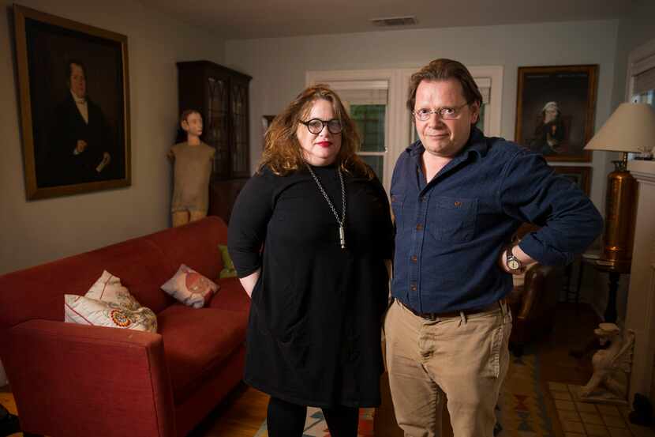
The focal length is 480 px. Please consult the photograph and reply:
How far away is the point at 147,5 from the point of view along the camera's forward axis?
3.80 metres

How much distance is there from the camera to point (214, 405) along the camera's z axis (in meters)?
2.29

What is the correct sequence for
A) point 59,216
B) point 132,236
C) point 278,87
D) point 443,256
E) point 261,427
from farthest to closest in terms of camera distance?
point 278,87
point 132,236
point 59,216
point 261,427
point 443,256

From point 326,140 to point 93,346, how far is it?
1203 millimetres

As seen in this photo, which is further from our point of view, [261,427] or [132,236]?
[132,236]

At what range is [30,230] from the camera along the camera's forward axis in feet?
9.56

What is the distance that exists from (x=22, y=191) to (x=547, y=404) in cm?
320

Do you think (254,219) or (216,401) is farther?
(216,401)

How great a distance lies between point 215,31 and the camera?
4.72m

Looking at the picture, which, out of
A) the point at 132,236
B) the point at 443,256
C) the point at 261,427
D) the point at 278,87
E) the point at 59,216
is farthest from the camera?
the point at 278,87

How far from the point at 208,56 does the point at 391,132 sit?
1974 mm

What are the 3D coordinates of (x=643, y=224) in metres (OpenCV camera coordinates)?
(1.52, 0.03, 2.31)

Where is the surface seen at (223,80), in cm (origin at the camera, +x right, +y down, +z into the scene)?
(-97, -129, 451)

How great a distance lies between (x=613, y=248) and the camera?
9.30 ft

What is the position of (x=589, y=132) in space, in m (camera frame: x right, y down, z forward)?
(2.35, -0.77, 4.32)

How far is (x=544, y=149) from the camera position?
14.6 feet

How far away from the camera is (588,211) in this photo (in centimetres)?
118

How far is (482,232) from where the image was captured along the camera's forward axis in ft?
4.17

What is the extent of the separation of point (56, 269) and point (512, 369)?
8.52ft

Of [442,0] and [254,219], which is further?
[442,0]

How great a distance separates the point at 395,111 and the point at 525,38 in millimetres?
1325

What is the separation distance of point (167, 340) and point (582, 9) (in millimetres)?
3902

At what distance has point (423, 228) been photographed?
1.32 meters
